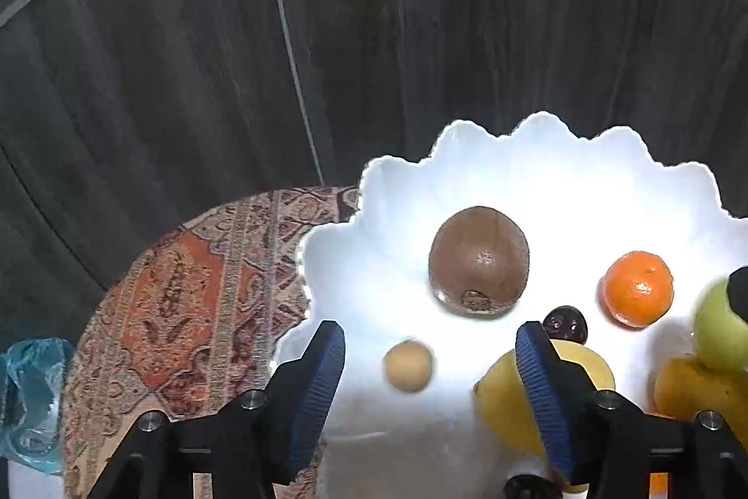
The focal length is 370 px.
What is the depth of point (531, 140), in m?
0.242
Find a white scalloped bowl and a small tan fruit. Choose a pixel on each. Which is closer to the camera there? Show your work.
White scalloped bowl: at (555, 161), depth ~ 24.3 cm
Small tan fruit: at (408, 365), depth ~ 17.6 cm
Comparison: 17.6 < 24.3
Closer: small tan fruit
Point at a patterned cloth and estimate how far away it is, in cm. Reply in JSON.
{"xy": [205, 277], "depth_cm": 23.8}
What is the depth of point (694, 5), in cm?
28.8
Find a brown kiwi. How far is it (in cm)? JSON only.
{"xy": [478, 265], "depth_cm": 18.3}
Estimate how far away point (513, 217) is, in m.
0.245
